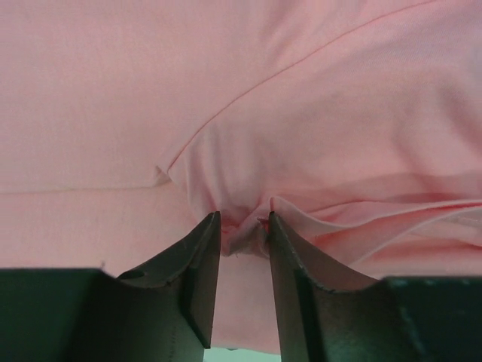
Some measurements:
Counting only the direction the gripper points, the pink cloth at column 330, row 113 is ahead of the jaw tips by 1.4 in.
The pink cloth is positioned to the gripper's right.
